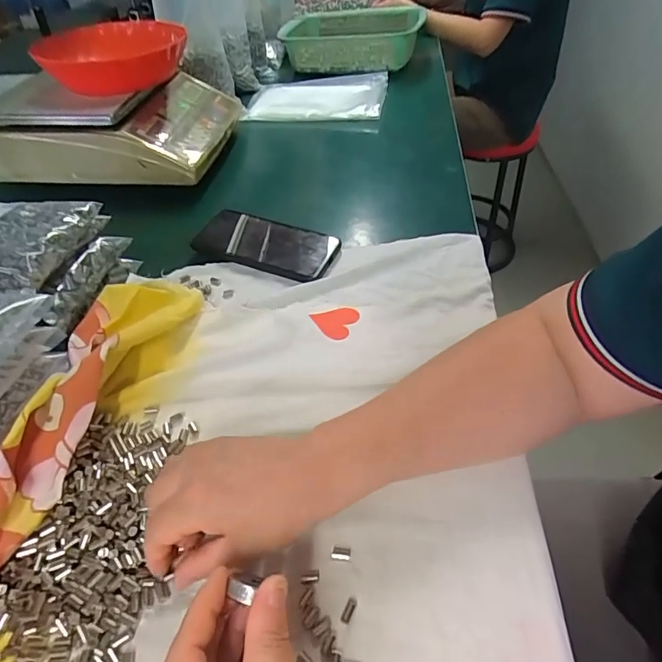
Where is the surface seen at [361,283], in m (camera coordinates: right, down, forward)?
(0.031, -0.050, 0.483)

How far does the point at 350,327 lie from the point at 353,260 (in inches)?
3.84

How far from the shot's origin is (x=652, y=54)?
1.43 m

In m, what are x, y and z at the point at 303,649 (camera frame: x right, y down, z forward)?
(-0.016, 0.178, 0.260)

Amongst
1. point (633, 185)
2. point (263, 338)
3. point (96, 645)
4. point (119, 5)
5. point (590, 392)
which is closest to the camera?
point (96, 645)

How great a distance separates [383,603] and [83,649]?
174 millimetres

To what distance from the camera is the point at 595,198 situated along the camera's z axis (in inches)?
63.17

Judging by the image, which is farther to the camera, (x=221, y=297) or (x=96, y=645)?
(x=221, y=297)

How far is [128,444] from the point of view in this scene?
13.92 inches

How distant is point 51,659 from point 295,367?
24.7cm

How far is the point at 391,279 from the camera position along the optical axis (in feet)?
1.59

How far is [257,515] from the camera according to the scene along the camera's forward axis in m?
0.26

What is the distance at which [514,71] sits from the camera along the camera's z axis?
1.16 m

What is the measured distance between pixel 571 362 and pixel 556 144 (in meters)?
1.39

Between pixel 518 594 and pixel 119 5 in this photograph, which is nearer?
pixel 518 594

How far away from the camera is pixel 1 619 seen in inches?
10.65

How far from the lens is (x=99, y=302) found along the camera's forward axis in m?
0.42

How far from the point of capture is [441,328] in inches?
16.83

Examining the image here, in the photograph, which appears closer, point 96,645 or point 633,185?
point 96,645

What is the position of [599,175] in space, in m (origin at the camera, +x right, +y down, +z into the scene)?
(0.892, -0.518, 1.569)

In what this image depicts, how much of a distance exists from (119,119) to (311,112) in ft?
1.18

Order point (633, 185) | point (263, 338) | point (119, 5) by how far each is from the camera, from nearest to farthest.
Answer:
point (263, 338) < point (119, 5) < point (633, 185)

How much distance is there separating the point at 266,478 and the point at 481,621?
0.15 m
